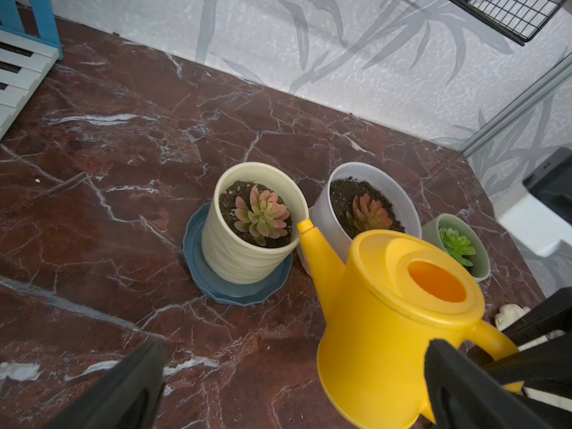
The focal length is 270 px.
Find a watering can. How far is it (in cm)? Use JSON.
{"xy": [402, 297], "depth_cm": 16.9}
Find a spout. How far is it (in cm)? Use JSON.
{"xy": [326, 266], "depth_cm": 24.6}
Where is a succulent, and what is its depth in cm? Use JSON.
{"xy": [262, 219], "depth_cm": 28.6}
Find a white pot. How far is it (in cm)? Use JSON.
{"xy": [243, 263], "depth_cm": 27.3}
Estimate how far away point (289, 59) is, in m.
0.568
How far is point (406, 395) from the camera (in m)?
0.193
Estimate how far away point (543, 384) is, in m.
0.172
